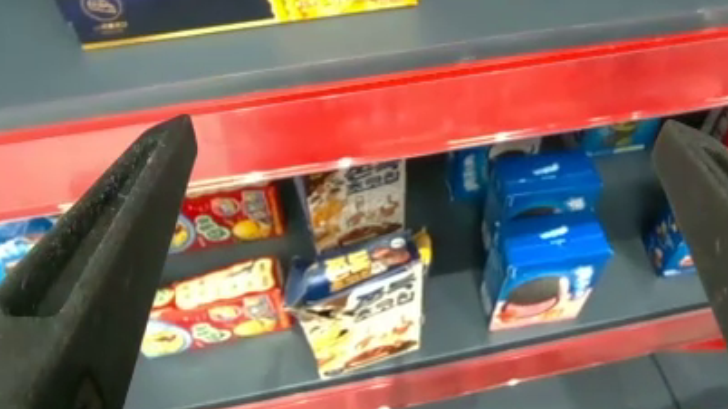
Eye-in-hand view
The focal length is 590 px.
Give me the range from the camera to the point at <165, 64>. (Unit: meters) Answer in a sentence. The camera is 0.266 metres from the point at <165, 64>.
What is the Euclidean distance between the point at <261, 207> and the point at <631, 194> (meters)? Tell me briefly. About 0.429 metres, straight-line.
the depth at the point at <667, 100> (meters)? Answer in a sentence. That's 0.284 metres.
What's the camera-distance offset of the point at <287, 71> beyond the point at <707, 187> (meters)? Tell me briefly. by 0.158 metres
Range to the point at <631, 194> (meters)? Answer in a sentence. Its depth is about 0.690 metres.
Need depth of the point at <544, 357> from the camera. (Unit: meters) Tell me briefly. Somewhere near 0.603 metres.
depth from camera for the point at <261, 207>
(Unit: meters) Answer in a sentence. It's roughly 0.632 metres from the lens.
